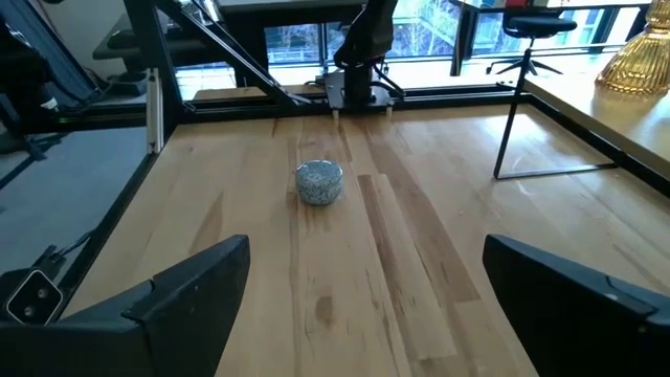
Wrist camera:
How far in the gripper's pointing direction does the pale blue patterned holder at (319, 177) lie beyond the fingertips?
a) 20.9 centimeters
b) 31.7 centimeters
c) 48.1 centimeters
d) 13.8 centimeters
b
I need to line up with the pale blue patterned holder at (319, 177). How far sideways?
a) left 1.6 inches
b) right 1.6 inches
a
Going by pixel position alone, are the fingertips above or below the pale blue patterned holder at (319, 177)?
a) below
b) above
a
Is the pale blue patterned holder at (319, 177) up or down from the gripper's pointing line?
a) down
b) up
a
